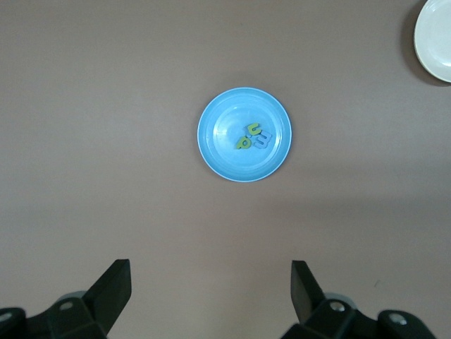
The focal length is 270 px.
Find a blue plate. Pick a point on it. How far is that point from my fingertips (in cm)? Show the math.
Where the fingertips would meet: at (210, 276), depth ~ 16.4 cm
Blue plate: at (219, 156), depth ~ 60.3 cm
Forward = object depth - fingertip depth = 60.3 - 16.4 = 43.9 cm
Right of the fingertips ~ -0.8 cm
Down from the fingertips ~ -9.8 cm
Distance = sqrt(forward**2 + right**2 + down**2) = sqrt(43.9**2 + (-0.8)**2 + (-9.8)**2) = 45.0 cm
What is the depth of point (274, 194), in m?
0.616
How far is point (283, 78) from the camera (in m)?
0.589
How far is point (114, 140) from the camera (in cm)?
61.6
